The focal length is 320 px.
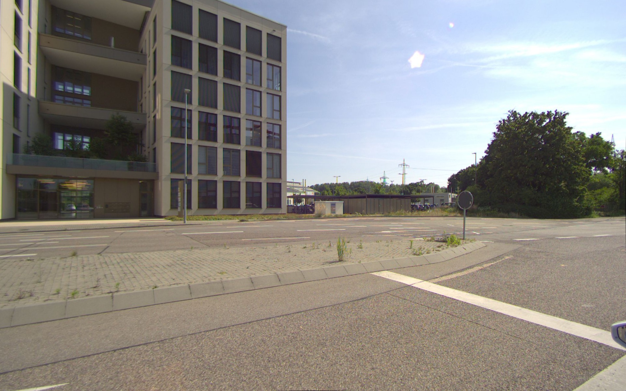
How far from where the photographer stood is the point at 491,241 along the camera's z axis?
1094 centimetres

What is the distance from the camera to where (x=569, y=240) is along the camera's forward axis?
11.5 m

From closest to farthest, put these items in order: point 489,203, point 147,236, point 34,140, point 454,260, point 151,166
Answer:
1. point 454,260
2. point 147,236
3. point 34,140
4. point 151,166
5. point 489,203

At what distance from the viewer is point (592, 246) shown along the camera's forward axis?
1019 centimetres

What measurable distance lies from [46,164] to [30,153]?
5.98 ft

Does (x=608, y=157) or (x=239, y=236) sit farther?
(x=608, y=157)

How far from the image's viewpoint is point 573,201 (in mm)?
40859

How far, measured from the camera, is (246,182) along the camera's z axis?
37677 mm

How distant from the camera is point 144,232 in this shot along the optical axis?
14.2m

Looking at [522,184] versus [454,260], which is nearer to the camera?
[454,260]

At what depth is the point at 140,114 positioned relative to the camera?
128 ft

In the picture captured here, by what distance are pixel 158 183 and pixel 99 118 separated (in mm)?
13845

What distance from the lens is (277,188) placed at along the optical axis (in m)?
39.8

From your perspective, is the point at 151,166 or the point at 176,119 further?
the point at 151,166

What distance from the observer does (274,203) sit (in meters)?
39.6

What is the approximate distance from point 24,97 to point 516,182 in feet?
194

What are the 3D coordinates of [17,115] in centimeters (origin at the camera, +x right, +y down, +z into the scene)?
(-2747, -733, 2960)

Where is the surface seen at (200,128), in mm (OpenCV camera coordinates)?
(-12400, -7162, 34493)

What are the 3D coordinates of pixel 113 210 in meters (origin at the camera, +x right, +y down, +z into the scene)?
(-20.60, 1.28, 32.84)

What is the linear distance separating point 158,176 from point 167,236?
22.7m

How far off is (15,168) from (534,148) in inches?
2213

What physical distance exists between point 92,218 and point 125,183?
805 centimetres

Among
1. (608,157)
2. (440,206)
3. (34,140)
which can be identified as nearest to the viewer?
(34,140)
